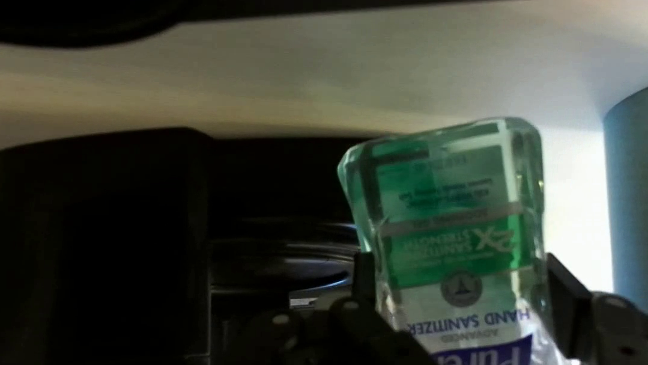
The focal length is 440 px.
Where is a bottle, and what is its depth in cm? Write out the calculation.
Pixel: (444, 185)
Edge pixels: (376, 267), (542, 244)
Size in the image = sqrt((542 - 376)**2 + (267 - 244)**2) = 168 px
Real size ~ 5.5 cm
Depth = focal length * real size / size in the image = 440 * 5.5 / 168 = 14.4 cm
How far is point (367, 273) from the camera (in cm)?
14.3
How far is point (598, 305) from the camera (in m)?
0.12
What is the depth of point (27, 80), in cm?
16.5
